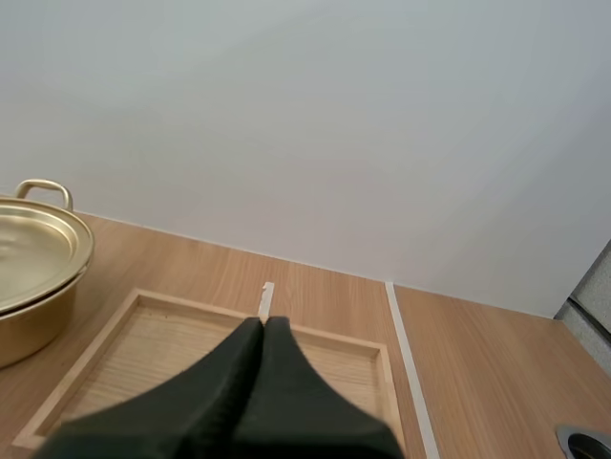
[request] Camera-to-spot at (233, 262) range in inches? Return JSON.
[reply] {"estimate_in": 19.0}
[request] Camera-to-spot at (583, 194) range in inches? Return JSON.
[reply] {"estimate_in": 17.7}
[request] Camera-to-spot at (96, 88) range in inches? Return JSON.
[reply] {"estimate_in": 16.5}
[request] Camera-to-spot at (539, 444) range in inches? Return JSON.
[reply] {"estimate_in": 13.6}
[request] Camera-to-spot at (87, 140) range in inches? Return JSON.
[reply] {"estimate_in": 17.7}
[request] Camera-to-spot at (145, 184) range in inches? Return JSON.
[reply] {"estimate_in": 18.7}
[request] What depth does the camera see the spot at (83, 156) at in inches? Return JSON.
[reply] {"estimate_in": 18.1}
[request] What's the distance between the spot at (83, 156) and the spot at (87, 140) in inches? Return JSON.
[reply] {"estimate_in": 0.9}
